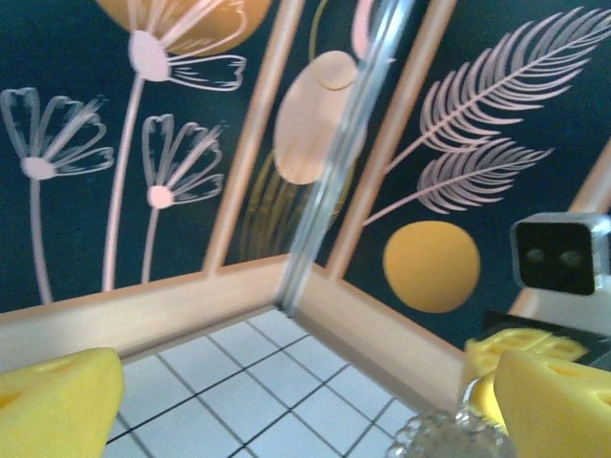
Quick check: how far is point (110, 292) from point (320, 405)? I need it in centimeters. -> Roughly 35.8 cm in a straight line.
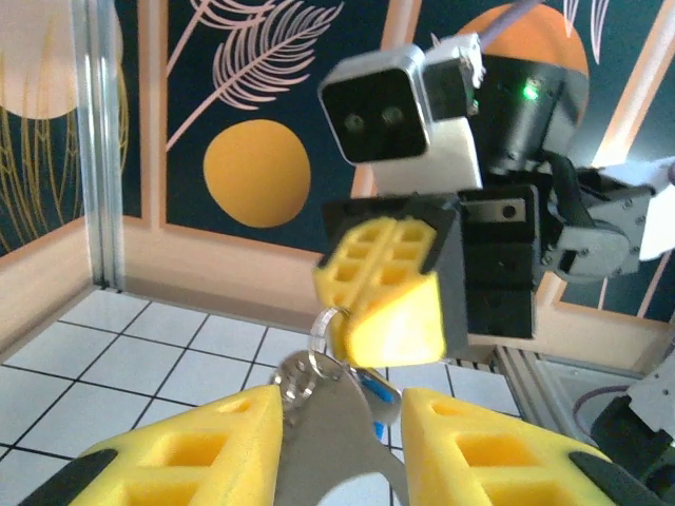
Quick check: how far is point (358, 261) from point (103, 259)? I need it in centimeters. -> Roughly 71.4 cm in a straight line.
